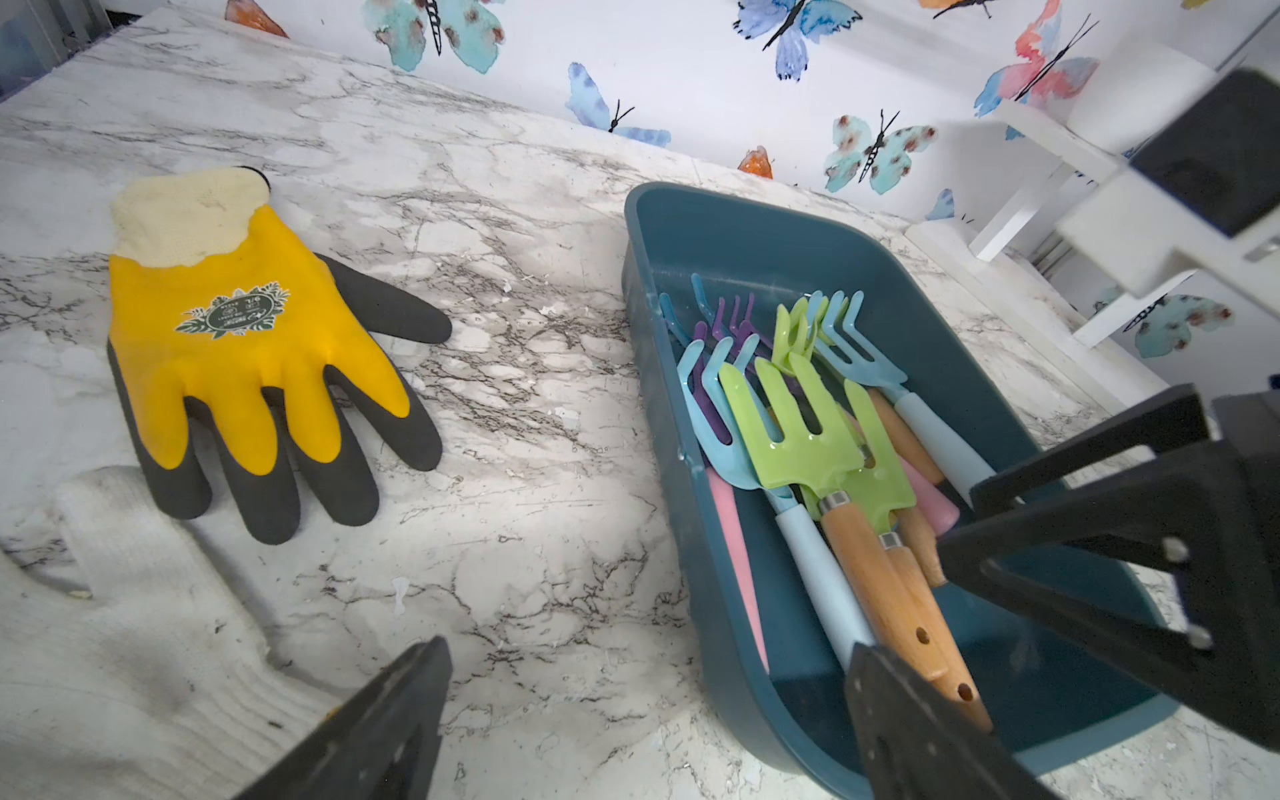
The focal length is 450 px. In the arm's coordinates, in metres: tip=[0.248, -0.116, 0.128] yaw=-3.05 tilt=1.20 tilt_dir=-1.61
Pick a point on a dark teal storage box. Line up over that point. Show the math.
Dark teal storage box: at (783, 235)
Spot straight below the gripper: (557, 736)
Offset right in the picture ≈ 0.143 m
Offset up in the picture ≈ 0.330 m
Picture right, in the arm's axes = (cos(yaw), sin(yaw)) = (cos(-3.05), sin(-3.05)) = (-0.996, -0.091)
Picture up, in the arm's axes = (-sin(yaw), cos(yaw)) = (0.091, -0.996)
Move = offset right · picture right + offset up · picture up = 0.143 · (-0.996, -0.091) + 0.330 · (0.091, -0.996) = (-0.112, -0.342) m
New position = tip + move = (0.248, -0.116) + (-0.112, -0.342) = (0.136, -0.458) m
Distance to move = √((-0.112)² + (-0.342)²) = 0.360 m
Lined up to begin with (within 0.02 m)? 0.360 ≥ 0.02, so no
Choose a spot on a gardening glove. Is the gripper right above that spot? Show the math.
Gardening glove: at (235, 389)
Spot straight below the gripper: (557, 736)
Offset right in the picture ≈ -0.161 m
Offset up in the picture ≈ 0.113 m
Picture right, in the arm's axes = (cos(yaw), sin(yaw)) = (cos(-3.05), sin(-3.05)) = (-0.996, -0.091)
Picture up, in the arm's axes = (-sin(yaw), cos(yaw)) = (0.091, -0.996)
Move = offset right · picture right + offset up · picture up = -0.161 · (-0.996, -0.091) + 0.113 · (0.091, -0.996) = (0.171, -0.098) m
New position = tip + move = (0.248, -0.116) + (0.171, -0.098) = (0.419, -0.214) m
Distance to move = √(0.171² + (-0.098)²) = 0.197 m
Lined up (within 0.02 m)? 0.197 ≥ 0.02, so no
